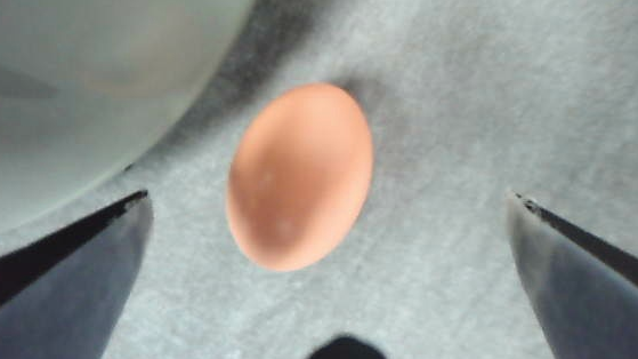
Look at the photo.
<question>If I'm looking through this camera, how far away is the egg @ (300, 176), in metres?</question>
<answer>That's 0.148 metres.</answer>
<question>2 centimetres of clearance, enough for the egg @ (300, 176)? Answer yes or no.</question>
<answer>No</answer>
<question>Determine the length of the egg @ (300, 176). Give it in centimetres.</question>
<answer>Roughly 5.9 centimetres.</answer>
